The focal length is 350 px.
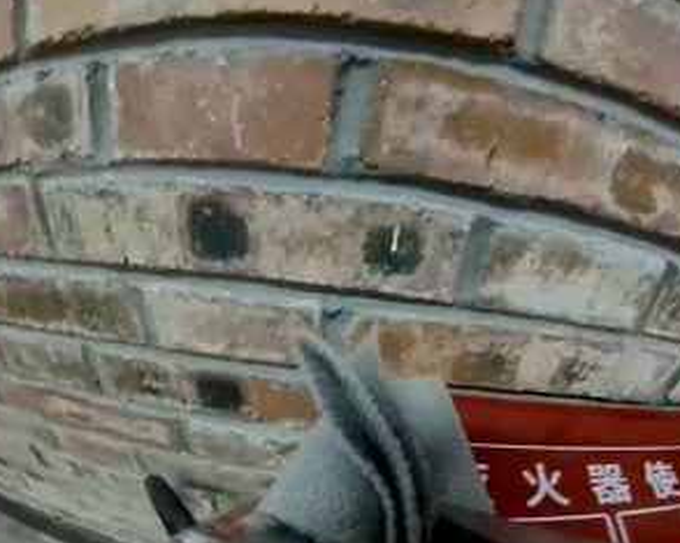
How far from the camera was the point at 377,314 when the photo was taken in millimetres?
186

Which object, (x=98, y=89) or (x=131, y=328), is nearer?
(x=98, y=89)

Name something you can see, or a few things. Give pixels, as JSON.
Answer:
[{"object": "grey cloth", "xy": [360, 460]}]

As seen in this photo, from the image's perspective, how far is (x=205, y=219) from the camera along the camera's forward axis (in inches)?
6.87

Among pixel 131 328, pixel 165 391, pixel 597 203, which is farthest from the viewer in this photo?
pixel 165 391

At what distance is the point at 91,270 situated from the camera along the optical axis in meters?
0.197

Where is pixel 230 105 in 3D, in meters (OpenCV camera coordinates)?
(-0.048, -0.073, 0.150)

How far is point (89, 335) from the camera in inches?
8.71

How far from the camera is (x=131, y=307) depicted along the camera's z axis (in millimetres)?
205

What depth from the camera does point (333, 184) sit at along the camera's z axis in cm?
16.0

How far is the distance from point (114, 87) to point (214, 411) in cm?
21.0

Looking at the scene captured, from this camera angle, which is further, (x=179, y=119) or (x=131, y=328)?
(x=131, y=328)

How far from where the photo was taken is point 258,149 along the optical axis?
157 millimetres

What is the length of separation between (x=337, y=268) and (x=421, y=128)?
0.249 feet

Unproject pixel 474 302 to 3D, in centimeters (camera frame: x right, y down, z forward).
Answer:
(7.1, 1.5, 17.6)

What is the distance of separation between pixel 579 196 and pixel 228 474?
335 millimetres

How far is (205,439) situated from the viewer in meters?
0.257

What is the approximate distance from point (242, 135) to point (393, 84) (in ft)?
0.222
